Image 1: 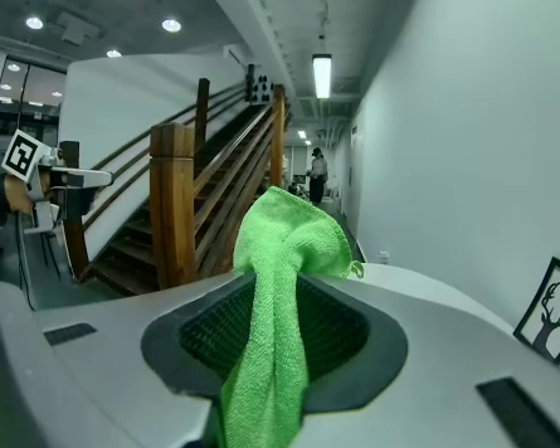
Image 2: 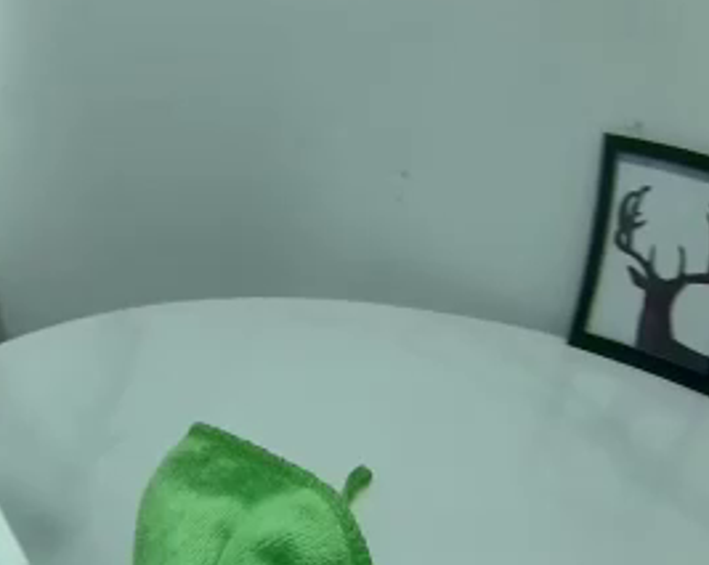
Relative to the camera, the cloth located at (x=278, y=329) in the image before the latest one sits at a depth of 11.2 cm.
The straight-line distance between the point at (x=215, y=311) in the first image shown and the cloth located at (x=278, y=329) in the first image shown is 4.8 cm.
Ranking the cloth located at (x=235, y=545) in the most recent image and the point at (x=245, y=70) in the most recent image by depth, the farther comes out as the point at (x=245, y=70) in the most recent image.
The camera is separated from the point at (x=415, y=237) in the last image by 51.9 cm.
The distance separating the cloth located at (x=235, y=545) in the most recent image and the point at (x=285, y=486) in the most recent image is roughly 2.5 cm.
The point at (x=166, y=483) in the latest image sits 10.5 cm from the camera.
